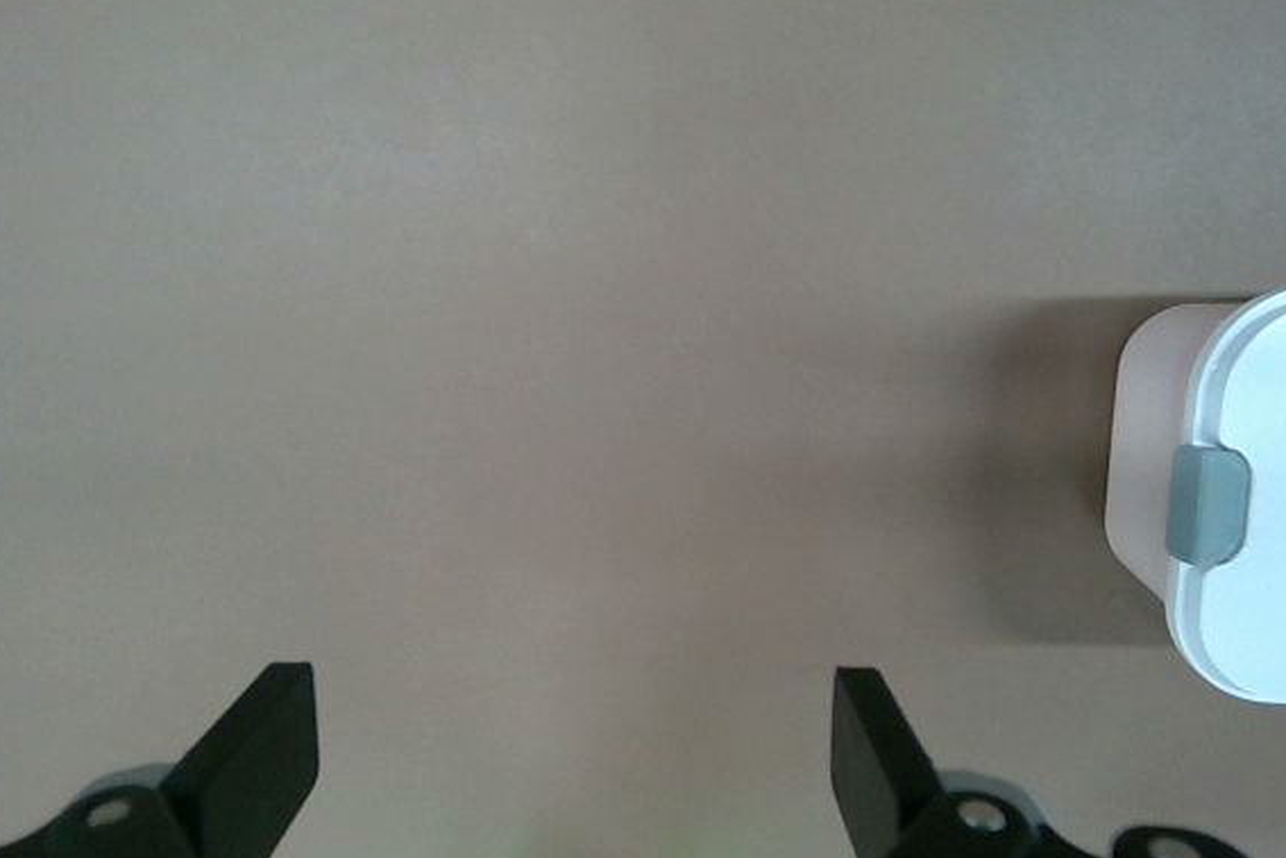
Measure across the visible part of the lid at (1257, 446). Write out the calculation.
Physical size ≈ 22.3 cm
Opposite edges: (1257, 300), (1257, 697)
Size in the image = 697 − 300 = 397 px
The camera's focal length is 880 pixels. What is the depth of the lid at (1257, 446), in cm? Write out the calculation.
Depth = focal length × physical size ÷ size in the image = 880 × 22.3 ÷ 397 = 49.4 cm
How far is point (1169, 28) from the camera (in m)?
0.58
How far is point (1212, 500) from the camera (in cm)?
46.7
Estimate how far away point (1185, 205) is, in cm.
59.6
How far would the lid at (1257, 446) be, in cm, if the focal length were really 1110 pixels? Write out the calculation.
Depth = focal length × physical size ÷ size in the image = 1110 × 22.3 ÷ 397 = 62.4 cm
